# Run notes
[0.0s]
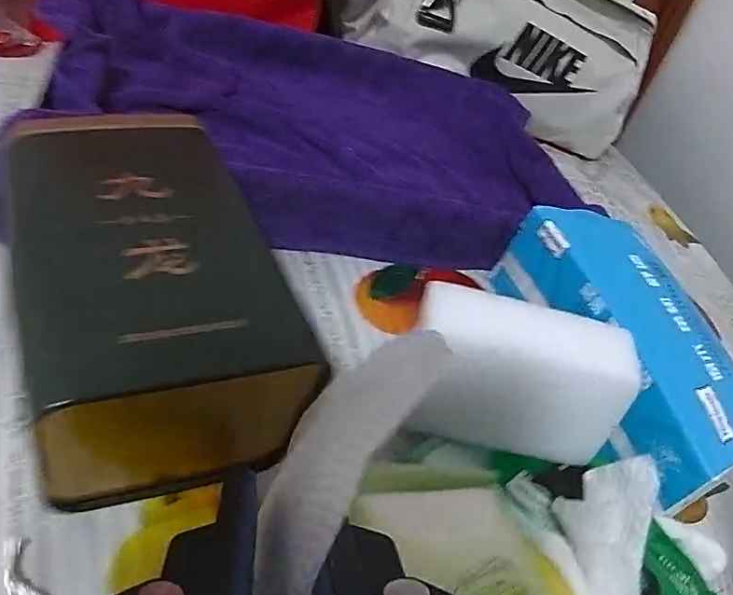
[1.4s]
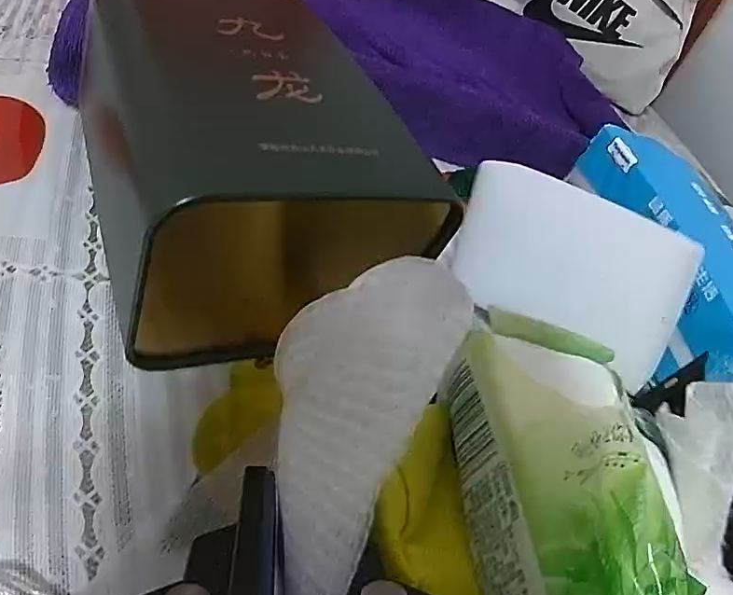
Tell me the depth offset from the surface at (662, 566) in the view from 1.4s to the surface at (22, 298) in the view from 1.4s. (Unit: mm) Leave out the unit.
35

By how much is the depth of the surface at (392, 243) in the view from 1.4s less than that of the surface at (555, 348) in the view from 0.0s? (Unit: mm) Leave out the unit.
42

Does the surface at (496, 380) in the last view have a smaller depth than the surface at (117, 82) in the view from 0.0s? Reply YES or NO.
YES.

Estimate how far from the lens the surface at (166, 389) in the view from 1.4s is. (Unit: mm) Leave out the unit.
142

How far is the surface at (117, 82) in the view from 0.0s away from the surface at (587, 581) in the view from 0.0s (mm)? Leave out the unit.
348

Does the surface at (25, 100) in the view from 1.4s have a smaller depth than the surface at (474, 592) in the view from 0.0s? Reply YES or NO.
NO.

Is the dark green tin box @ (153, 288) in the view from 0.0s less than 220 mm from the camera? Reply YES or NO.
YES.

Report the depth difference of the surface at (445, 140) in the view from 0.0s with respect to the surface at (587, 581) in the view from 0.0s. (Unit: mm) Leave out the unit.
261

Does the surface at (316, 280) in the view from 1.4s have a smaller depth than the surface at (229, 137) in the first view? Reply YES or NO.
YES.

